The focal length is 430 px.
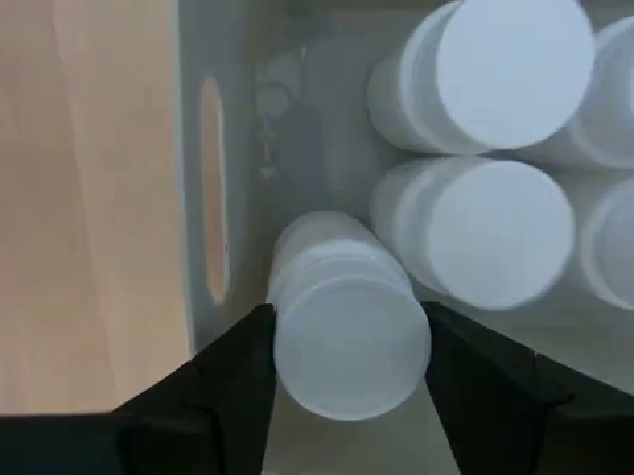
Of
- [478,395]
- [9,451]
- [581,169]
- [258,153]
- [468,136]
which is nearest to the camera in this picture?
[9,451]

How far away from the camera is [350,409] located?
0.320 ft

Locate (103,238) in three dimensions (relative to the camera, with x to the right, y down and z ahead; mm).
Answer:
(-87, 0, 171)

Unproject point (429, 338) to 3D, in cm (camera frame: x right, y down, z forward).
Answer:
(2.5, 2.2, 9.5)

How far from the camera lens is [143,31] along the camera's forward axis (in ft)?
0.519

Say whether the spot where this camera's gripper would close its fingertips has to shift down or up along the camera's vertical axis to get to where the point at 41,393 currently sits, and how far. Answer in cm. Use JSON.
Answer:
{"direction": "down", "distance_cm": 4.9}

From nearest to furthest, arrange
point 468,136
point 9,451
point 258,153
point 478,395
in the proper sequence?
1. point 9,451
2. point 478,395
3. point 468,136
4. point 258,153

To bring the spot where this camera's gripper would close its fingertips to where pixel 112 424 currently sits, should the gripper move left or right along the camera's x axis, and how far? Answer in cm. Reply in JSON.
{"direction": "left", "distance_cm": 2.4}

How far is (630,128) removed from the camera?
0.101 metres

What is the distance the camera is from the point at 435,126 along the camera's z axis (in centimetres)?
10.4

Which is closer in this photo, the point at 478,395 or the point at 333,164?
the point at 478,395

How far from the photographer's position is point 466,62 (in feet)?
0.305

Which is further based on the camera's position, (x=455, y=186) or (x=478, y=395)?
(x=455, y=186)

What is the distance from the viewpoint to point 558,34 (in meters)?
0.093

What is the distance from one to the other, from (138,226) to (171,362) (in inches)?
2.37

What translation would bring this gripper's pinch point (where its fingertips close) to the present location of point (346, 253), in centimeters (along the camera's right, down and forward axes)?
(0.0, -1.6, -0.5)

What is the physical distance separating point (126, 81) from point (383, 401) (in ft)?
0.478

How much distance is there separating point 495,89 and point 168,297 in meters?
0.143

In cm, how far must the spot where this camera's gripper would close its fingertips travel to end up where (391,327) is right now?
1.7

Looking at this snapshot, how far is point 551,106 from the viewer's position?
0.096 metres

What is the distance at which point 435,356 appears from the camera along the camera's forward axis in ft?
0.307

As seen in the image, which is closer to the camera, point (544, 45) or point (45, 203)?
point (544, 45)

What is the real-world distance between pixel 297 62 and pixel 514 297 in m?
0.112

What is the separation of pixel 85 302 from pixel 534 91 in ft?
0.578

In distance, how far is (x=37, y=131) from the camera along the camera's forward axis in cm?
16.3

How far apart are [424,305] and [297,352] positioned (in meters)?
0.033

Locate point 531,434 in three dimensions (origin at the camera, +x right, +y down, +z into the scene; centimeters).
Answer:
(3.1, 2.8, 6.1)
